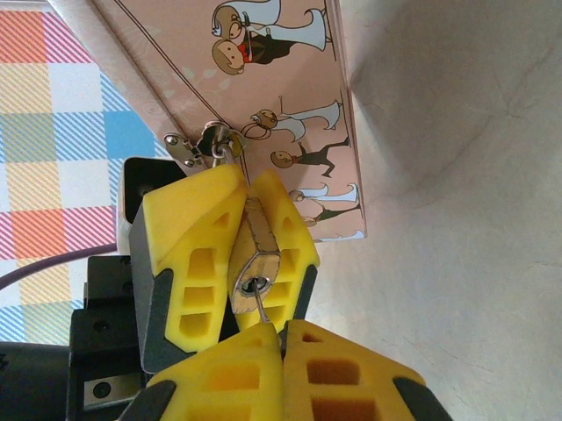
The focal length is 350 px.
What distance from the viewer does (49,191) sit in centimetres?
62.8

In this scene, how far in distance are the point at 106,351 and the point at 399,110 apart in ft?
0.74

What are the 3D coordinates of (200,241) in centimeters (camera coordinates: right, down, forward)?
(-2.3, 0.9, 10.4)

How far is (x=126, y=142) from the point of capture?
644mm

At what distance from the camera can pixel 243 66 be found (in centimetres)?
12.6

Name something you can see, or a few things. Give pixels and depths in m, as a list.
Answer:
- key (261, 310): 0.112 m

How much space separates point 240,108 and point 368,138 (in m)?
0.18

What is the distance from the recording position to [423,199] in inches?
8.65

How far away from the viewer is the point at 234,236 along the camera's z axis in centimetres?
11.0

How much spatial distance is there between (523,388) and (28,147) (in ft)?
2.47

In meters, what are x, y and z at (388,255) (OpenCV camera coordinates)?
(0.089, 0.035, 0.274)

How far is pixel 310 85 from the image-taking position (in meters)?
0.14

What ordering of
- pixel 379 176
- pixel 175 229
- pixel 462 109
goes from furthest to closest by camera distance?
1. pixel 379 176
2. pixel 462 109
3. pixel 175 229

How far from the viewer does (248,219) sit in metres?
0.11

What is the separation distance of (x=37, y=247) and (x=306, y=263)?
0.68m

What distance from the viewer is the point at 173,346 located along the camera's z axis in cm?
11.3

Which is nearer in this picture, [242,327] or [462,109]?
[242,327]

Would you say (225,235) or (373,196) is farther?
(373,196)
